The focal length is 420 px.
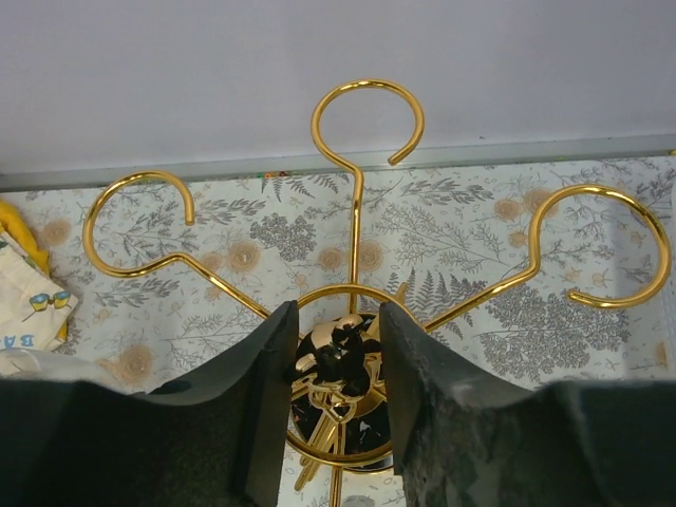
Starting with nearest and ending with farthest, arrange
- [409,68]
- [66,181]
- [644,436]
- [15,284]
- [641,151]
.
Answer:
[644,436] < [409,68] < [15,284] < [641,151] < [66,181]

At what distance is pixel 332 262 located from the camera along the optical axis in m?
0.484

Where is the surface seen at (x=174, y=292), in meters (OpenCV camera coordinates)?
(-0.199, 0.040, 0.491)

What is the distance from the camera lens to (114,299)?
49.5 centimetres

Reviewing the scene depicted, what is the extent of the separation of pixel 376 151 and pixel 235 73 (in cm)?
20.1

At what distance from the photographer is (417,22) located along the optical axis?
0.363m

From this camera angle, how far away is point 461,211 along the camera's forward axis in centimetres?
49.1

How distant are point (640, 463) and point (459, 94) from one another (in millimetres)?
476

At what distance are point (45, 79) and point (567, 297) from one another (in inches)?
23.23

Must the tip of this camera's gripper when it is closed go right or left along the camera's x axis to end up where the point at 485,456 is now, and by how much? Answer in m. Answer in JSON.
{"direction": "right", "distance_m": 0.019}

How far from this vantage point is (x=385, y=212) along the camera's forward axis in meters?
0.500

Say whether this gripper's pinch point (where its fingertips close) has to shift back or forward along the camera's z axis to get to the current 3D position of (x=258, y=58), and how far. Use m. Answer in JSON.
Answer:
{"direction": "forward", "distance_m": 0.251}

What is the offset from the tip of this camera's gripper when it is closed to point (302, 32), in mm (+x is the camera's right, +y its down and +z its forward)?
(-35, -223, 222)

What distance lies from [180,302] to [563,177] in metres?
0.481

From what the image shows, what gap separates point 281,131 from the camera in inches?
20.19

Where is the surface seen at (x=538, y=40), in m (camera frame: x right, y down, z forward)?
(0.183, -0.203, 0.381)

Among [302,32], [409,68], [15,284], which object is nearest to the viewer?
[302,32]

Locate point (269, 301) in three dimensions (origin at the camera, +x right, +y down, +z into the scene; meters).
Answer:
(-0.083, 0.050, 0.476)

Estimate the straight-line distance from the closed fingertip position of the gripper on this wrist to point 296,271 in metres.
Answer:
0.339

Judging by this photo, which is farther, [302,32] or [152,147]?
[152,147]

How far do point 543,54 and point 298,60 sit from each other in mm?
238

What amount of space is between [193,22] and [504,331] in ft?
1.387

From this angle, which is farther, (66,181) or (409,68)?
(66,181)

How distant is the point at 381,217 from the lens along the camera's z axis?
499 millimetres

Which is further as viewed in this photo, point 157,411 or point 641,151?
point 641,151

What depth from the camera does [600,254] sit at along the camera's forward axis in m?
0.457

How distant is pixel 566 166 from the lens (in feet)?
1.638
